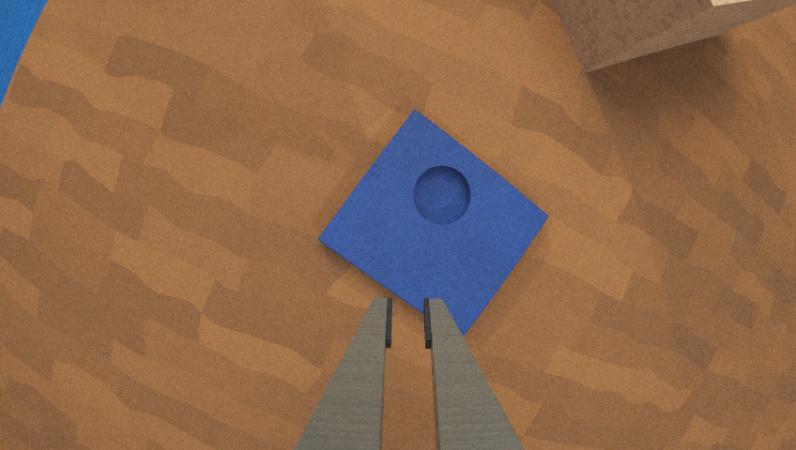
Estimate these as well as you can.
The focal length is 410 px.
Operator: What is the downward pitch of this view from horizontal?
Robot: about 83°
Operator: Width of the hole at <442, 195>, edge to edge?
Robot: about 2.7 cm
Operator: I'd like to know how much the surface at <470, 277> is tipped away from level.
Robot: about 0°
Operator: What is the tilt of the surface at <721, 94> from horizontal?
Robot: about 0°
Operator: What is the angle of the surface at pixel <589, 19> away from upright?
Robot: about 0°
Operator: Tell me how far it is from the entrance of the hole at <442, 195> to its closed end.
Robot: about 0.8 cm
